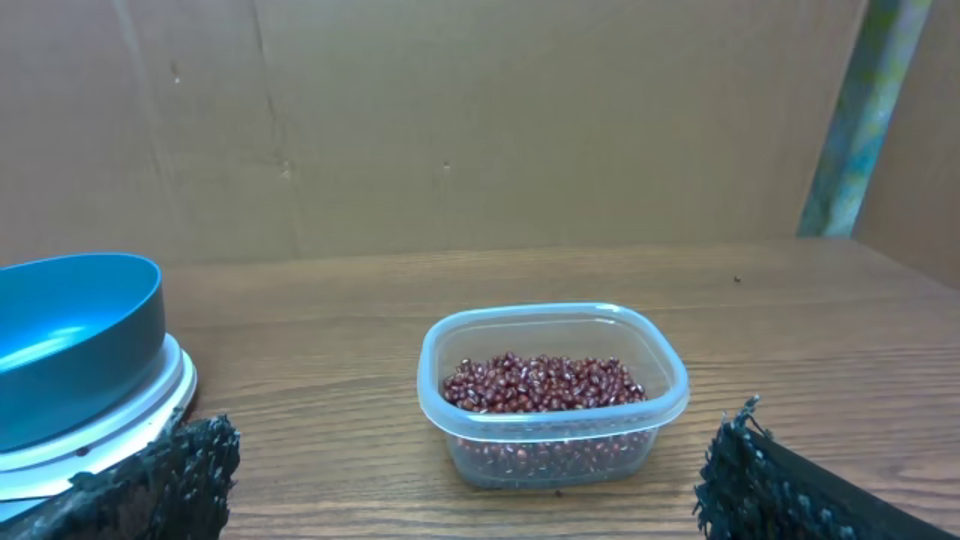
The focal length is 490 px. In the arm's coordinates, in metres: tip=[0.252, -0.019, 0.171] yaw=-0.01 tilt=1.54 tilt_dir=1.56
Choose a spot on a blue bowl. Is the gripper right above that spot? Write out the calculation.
Blue bowl: at (81, 300)
Going straight down, the gripper lands: below the picture
Error right in the picture: about -0.317 m
Error up in the picture: about 0.262 m
Picture right, in the arm's axes = (cos(yaw), sin(yaw)) = (cos(-0.01), sin(-0.01)) = (1.000, -0.010)
Picture up, in the arm's axes = (-sin(yaw), cos(yaw)) = (0.010, 1.000)
Move = error right * picture right + error up * picture up = -0.317 * (1.000, -0.010) + 0.262 * (0.010, 1.000) = (-0.314, 0.265) m
Goal = tip + move = (0.252, -0.019) + (-0.314, 0.265) = (-0.062, 0.246) m
Length of the move = sqrt((-0.314)^2 + 0.265^2) = 0.411 m
Lined up (within 0.02 m)? 0.411 >= 0.02, so no
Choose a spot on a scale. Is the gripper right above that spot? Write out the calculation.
Scale: at (41, 465)
Going straight down, the gripper lands: below the picture
Error right in the picture: about -0.265 m
Error up in the picture: about 0.138 m
Picture right, in the arm's axes = (cos(yaw), sin(yaw)) = (cos(-0.01), sin(-0.01)) = (1.000, -0.010)
Picture up, in the arm's axes = (-sin(yaw), cos(yaw)) = (0.010, 1.000)
Move = error right * picture right + error up * picture up = -0.265 * (1.000, -0.010) + 0.138 * (0.010, 1.000) = (-0.264, 0.141) m
Goal = tip + move = (0.252, -0.019) + (-0.264, 0.141) = (-0.012, 0.122) m
Length of the move = sqrt((-0.264)^2 + 0.141^2) = 0.299 m
Lined up (within 0.02 m)? 0.299 >= 0.02, so no
